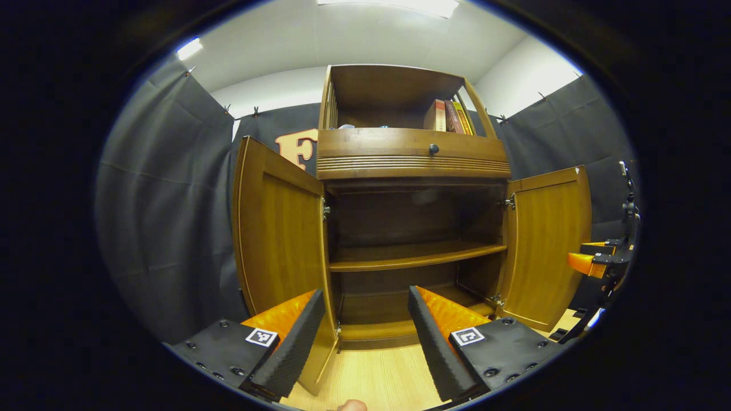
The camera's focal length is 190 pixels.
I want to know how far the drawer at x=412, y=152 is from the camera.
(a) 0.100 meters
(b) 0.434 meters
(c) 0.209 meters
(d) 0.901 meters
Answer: (b)
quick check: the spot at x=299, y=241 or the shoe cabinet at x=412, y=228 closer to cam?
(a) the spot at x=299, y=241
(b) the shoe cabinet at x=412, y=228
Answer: (a)
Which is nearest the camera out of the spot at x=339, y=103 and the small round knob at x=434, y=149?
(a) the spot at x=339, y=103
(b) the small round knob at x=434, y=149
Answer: (b)
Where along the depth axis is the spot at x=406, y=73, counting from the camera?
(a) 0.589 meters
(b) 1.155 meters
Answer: (a)
